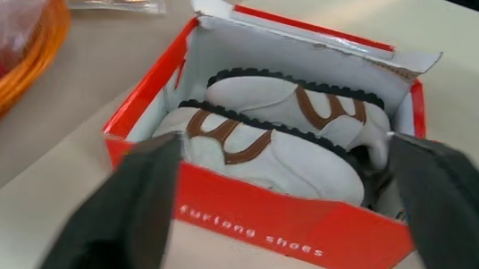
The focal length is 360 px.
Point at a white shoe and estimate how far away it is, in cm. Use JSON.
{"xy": [271, 159], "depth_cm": 23.5}
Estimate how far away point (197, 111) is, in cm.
26.1
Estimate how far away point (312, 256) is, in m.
0.242
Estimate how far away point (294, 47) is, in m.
0.294
